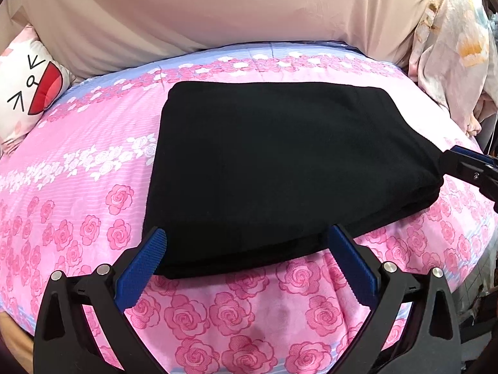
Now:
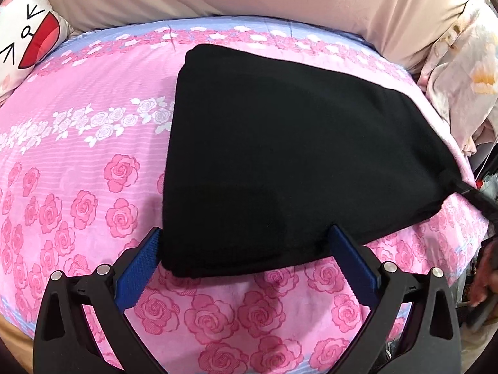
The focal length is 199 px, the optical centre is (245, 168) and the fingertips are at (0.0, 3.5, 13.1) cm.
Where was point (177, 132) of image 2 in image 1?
[159, 162]
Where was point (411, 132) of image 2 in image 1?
[389, 125]
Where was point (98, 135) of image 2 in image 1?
[101, 170]
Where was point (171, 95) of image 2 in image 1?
[158, 131]
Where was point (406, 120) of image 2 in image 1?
[382, 113]
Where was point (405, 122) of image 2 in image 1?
[381, 116]
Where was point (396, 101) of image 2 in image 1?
[370, 97]
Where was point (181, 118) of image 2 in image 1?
[163, 150]
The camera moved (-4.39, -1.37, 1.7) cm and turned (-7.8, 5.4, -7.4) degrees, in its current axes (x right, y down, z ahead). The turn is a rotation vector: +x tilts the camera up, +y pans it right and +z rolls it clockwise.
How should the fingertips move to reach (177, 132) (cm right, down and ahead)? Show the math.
In image 1: (159, 162)
Lens distortion: too large to triangulate
Depth: about 14.0 cm
Right of the camera: about -5.1 cm
Down from the camera: about -2.7 cm
Offset = (right, down, depth) - fingertips = (-5.1, -2.7, 14.0) - (0.0, 3.5, 13.1) = (-5.1, -6.2, 0.9) cm
Between the fingers? no
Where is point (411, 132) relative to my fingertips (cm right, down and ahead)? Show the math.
In image 1: (389, 125)
Lens distortion: too large to triangulate
Depth: about 17.6 cm
Right of the camera: about 20.3 cm
Down from the camera: about -4.4 cm
Offset = (right, down, depth) - fingertips = (20.3, -4.4, 17.6) - (0.0, 3.5, 13.1) = (20.3, -7.9, 4.5) cm
Between the fingers? no
